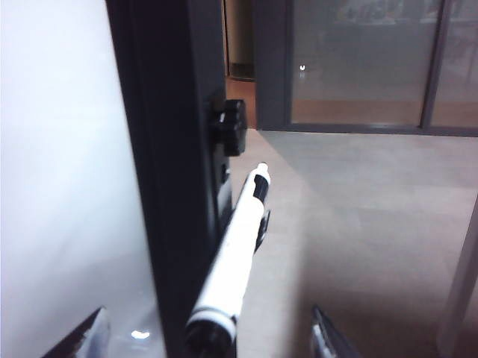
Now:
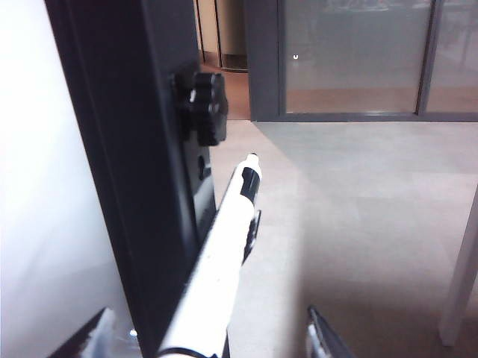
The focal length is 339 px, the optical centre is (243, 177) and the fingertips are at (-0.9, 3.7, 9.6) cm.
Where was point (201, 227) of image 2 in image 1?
[221, 222]
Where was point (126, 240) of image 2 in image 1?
[161, 230]
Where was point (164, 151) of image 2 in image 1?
[198, 159]
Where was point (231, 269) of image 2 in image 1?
[245, 256]
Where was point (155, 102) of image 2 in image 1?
[196, 122]
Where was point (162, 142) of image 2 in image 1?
[197, 152]
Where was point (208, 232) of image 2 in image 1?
[227, 226]
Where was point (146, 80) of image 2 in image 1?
[189, 105]
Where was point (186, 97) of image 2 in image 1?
[216, 118]
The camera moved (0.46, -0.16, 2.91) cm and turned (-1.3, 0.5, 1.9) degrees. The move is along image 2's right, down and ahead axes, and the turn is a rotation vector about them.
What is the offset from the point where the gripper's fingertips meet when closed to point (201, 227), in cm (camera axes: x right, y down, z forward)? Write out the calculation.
Match in image 1: (221, 222)
Lens distortion: small
Without the rotation = (221, 222) rotated by (1.3, -0.5, -1.9) degrees = (219, 215)
Parallax in x = 219 − 201 = 18 px
Pixels from centre = 219 − 243 = -24 px
Depth = (focal length × move right − pixels from centre × move ahead) ÷ parallax = (339 × 0.46 − (-24) × 2.91) ÷ 18 = (155.94 − (-69.84)) ÷ 18 = 225.78 ÷ 18 = 12.5 cm
Right of the camera = (x − centre x) × depth ÷ focal length = (201 − 243) × 12.5 ÷ 339 = -1.5 cm
Down from the camera = (y − centre y) × depth ÷ focal length = (227 − 177) × 12.5 ÷ 339 = 1.8 cm
From the fingertips = (right, down, depth) − fingertips = (-1.5, 1.8, 12.5) − (-0.9, 3.7, 9.6) = (-0.6, -1.9, 2.9) cm
Between the fingers? no
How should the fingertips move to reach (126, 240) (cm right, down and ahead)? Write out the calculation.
Match in image 1: (161, 230)
Lens distortion: small
Without the rotation = (161, 230) rotated by (1.3, -0.5, -1.9) degrees = (160, 225)
Parallax in x = 160 − 126 = 34 px
Pixels from centre = 160 − 243 = -83 px
Depth = (focal length × move right − pixels from centre × move ahead) ÷ parallax = (339 × 0.46 − (-83) × 2.91) ÷ 34 = (155.94 − (-241.53)) ÷ 34 = 397.47 ÷ 34 = 11.7 cm
Right of the camera = (x − centre x) × depth ÷ focal length = (126 − 243) × 11.7 ÷ 339 = -4.0 cm
Down from the camera = (y − centre y) × depth ÷ focal length = (240 − 177) × 11.7 ÷ 339 = 2.2 cm
From the fingertips = (right, down, depth) − fingertips = (-4.0, 2.2, 11.7) − (-0.9, 3.7, 9.6) = (-3.1, -1.5, 2.1) cm
Between the fingers? no
